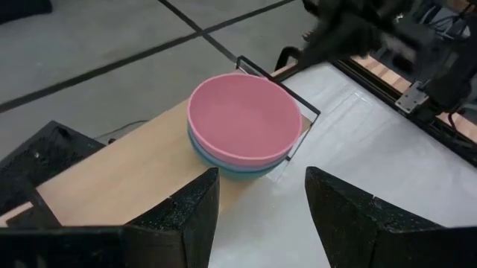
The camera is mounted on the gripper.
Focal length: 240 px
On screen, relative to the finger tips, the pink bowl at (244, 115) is higher.
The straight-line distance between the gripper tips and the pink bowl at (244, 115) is 25.5 cm.
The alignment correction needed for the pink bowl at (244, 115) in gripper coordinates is 0.6 cm left and 3.9 cm down.
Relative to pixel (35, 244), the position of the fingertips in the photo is higher.
